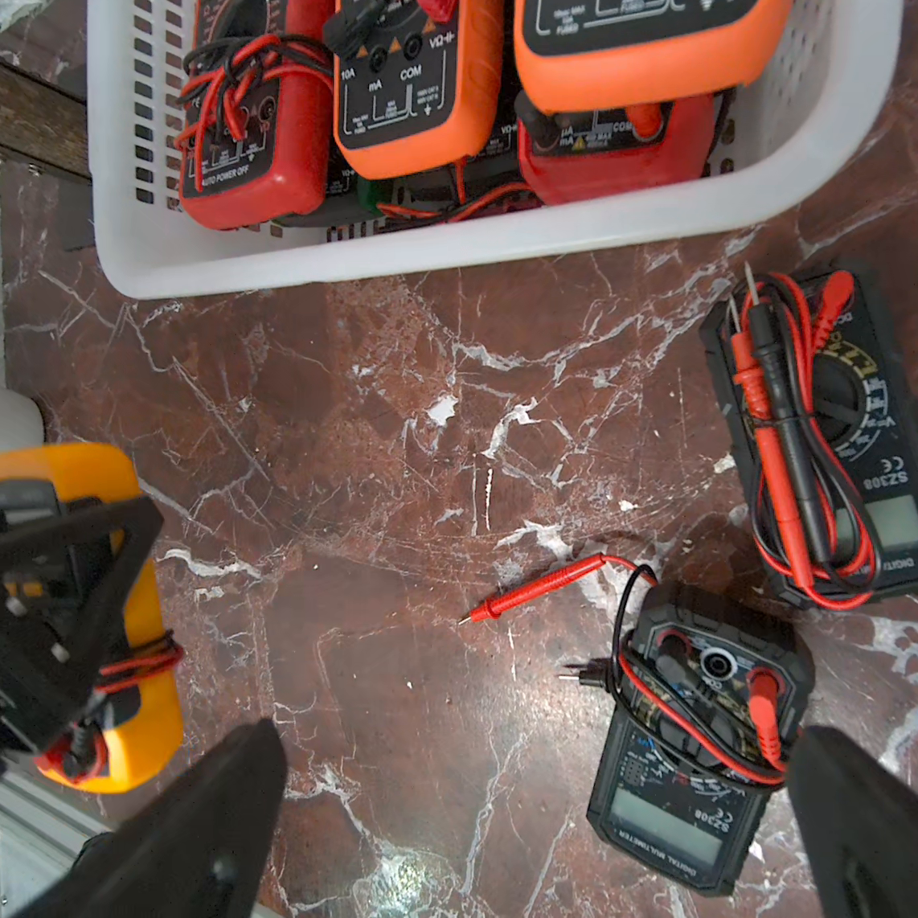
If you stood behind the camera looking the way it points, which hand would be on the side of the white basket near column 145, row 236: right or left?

left

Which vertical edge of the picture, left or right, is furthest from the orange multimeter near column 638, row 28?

left

